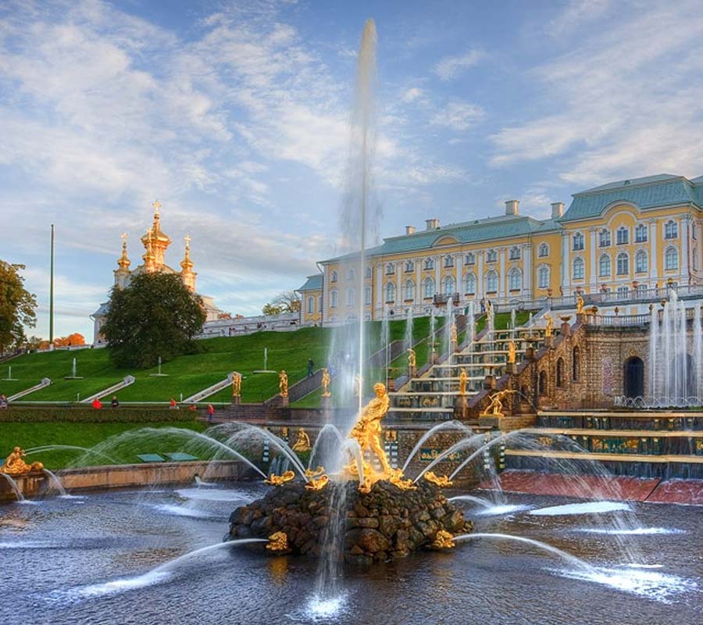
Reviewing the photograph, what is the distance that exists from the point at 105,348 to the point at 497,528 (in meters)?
65.5

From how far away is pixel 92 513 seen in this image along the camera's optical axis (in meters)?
18.9

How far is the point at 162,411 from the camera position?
106 feet

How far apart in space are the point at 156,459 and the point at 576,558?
16003mm

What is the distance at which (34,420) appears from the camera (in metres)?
28.2

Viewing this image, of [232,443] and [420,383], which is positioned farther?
[420,383]

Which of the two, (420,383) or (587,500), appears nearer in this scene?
(587,500)

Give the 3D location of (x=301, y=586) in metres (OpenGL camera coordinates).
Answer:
(-0.77, -4.22, -12.15)

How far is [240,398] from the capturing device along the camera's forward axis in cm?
4084

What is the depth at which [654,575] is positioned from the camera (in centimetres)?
1282

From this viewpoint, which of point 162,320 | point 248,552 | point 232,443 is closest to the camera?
point 248,552

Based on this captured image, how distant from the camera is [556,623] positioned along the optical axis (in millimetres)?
10320

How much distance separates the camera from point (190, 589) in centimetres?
1198

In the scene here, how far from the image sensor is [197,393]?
4438 cm

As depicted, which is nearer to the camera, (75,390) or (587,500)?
(587,500)

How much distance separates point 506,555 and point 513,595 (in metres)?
2.71

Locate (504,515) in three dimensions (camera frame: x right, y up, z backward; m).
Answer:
(3.70, -4.89, -19.00)

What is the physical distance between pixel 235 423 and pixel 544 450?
12.9 m

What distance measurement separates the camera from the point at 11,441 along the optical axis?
86.8 feet

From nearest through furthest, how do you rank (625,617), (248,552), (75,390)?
(625,617) < (248,552) < (75,390)

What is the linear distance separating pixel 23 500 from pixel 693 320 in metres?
31.6

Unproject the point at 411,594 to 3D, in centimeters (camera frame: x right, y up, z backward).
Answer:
(89, -418, -1170)

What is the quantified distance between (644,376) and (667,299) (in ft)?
33.1
